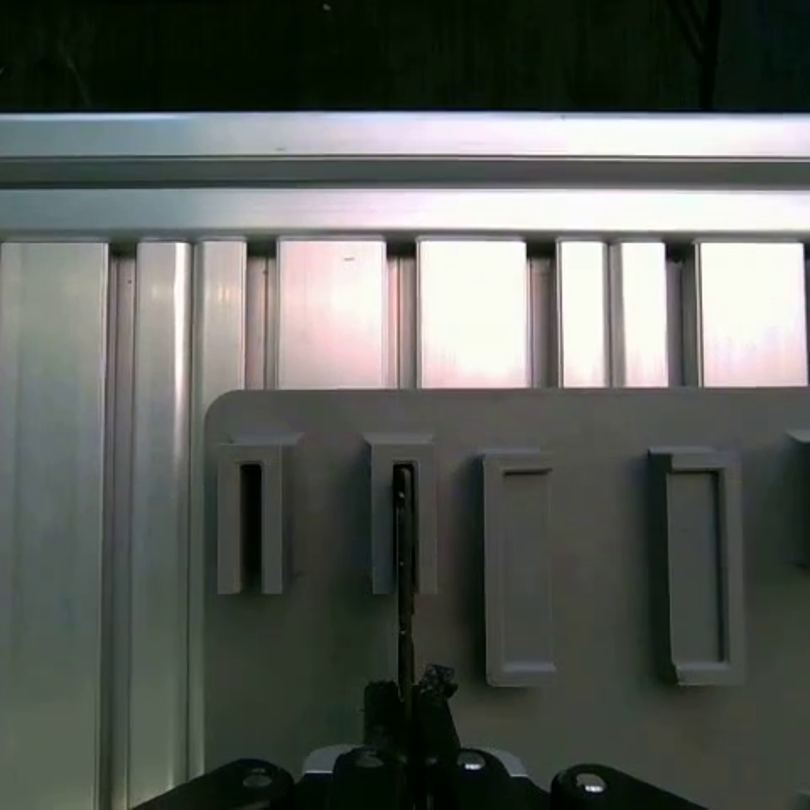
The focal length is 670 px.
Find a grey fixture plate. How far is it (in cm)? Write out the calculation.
Pixel: (630, 616)
Edge pixels: (547, 390), (547, 775)
Apparent span = 775 − 390 = 385 px
Real span ≈ 10.3 cm
Distance = focal length × real span ÷ apparent span = 670 × 10.3 ÷ 385 = 17.9 cm
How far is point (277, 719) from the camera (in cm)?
17.8
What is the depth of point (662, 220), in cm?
18.8
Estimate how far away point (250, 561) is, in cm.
16.2
